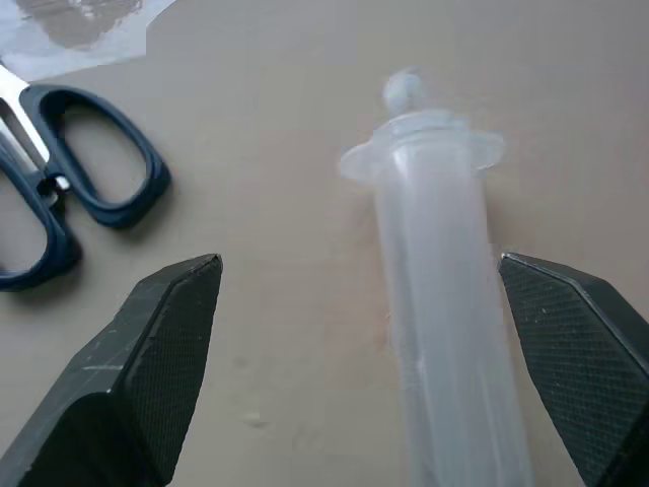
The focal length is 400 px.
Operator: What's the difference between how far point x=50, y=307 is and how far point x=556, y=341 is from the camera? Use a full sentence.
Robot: Point x=50, y=307 is more remote from the camera than point x=556, y=341 by 6.6 cm.
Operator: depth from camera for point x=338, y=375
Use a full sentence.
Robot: Point x=338, y=375 is at a depth of 12.9 cm.
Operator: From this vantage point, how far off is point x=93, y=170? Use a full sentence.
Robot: Looking through the camera, point x=93, y=170 is about 15.5 cm away.
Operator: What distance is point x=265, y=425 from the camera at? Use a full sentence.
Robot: From the viewpoint of this photo, point x=265, y=425 is 12.2 cm away.
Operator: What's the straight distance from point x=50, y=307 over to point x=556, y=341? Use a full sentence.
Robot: As the crow flies, point x=50, y=307 to point x=556, y=341 is 15.6 cm.
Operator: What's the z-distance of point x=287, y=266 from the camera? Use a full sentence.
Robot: Seen from the camera, point x=287, y=266 lies at a depth of 14.1 cm.
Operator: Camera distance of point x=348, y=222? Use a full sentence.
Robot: Along the camera's viewing axis, point x=348, y=222 is 14.4 cm out.
